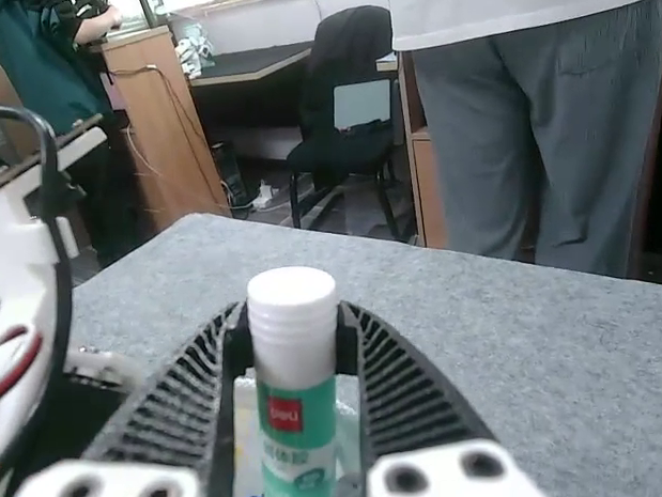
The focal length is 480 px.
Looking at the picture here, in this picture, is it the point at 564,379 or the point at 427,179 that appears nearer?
the point at 564,379

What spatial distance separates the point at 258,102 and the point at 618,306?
6.780 ft

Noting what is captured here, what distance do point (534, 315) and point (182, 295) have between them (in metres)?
0.372

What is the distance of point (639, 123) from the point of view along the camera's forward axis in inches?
24.90

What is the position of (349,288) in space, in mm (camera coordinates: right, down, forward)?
(19, 41, 508)

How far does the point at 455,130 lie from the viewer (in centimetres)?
73.6

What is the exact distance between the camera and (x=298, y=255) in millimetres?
582

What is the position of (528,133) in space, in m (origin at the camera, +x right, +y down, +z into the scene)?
(0.290, -0.170, 0.717)

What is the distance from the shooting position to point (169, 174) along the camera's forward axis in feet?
5.886

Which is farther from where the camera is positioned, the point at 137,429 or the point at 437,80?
the point at 437,80

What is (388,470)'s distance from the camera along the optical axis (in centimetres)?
7.7

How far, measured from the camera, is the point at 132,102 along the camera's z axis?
1.602m

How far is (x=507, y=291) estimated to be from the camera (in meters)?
0.458

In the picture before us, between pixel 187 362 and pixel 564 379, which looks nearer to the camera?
pixel 187 362

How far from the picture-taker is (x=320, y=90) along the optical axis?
1.673 metres

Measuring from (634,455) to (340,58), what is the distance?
58.53 inches

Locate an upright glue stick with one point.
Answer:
(293, 298)

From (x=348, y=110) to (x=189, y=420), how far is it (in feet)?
5.419
